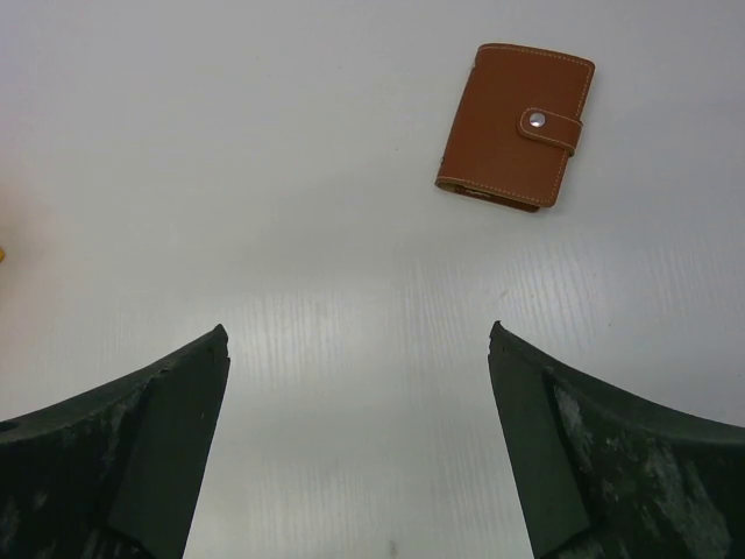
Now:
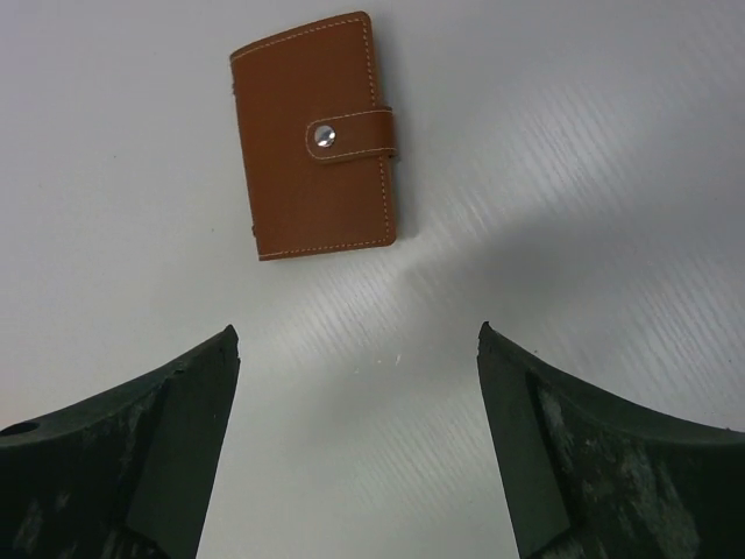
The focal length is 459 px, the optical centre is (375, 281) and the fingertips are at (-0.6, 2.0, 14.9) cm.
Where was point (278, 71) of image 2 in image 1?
[518, 68]
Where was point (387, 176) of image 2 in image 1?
[564, 164]
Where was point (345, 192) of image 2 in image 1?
[531, 161]
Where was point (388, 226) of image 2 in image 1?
[553, 195]
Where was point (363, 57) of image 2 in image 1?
[581, 88]
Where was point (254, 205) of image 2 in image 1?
[452, 143]
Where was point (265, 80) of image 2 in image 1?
[505, 70]
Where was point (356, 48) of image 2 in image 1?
[578, 80]
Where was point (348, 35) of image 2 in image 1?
[576, 70]
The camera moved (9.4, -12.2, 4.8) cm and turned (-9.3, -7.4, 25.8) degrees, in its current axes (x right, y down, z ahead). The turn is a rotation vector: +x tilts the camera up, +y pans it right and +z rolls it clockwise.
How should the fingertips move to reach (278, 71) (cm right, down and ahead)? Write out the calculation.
Match in image 1: (518, 68)
Lens distortion: small
With the camera's turn undone = (518, 68) rotated by (9.3, 7.4, -25.8) degrees = (460, -103)
Parallax in x = 460 − 278 = 182 px
Pixels from centre = 460 − 375 = 85 px
Depth = (focal length × move right − pixels from centre × move ahead) / parallax = (459 × 9.4 − 85 × 4.8) / 182 = (4314.6 − 408) / 182 = 3906.6 / 182 = 21.5 cm
Right of the camera = (x − centre x) × depth / focal length = (278 − 375) × 21.5 / 459 = -4.5 cm
Down from the camera = (y − centre y) × depth / focal length = (71 − 281) × 21.5 / 459 = -9.8 cm
Offset = (right, down, depth) − fingertips = (-4.5, -9.8, 21.5) − (-0.6, 2.0, 14.9) = (-3.9, -11.8, 6.6) cm
Between the fingers? no
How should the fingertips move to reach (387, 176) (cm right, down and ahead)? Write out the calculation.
Match in image 1: (564, 164)
Lens distortion: small
With the camera's turn undone = (564, 164) rotated by (9.3, 7.4, -25.8) degrees = (554, -23)
Parallax in y = -23 − 176 = -199 px
Pixels from centre = -23 − 281 = -304 px
Depth = (focal length × move down − pixels from centre × move ahead) / parallax = (459 × (-12.2) − (-304) × 4.8) / (-199) = (-5599.8 − (-1459.2)) / (-199) = -4140.6 / (-199) = 20.8 cm
Right of the camera = (x − centre x) × depth / focal length = (387 − 375) × 20.8 / 459 = 0.5 cm
Down from the camera = (y − centre y) × depth / focal length = (176 − 281) × 20.8 / 459 = -4.8 cm
Offset = (right, down, depth) − fingertips = (0.5, -4.8, 20.8) − (-0.6, 2.0, 14.9) = (1.1, -6.8, 5.9) cm
Between the fingers? no
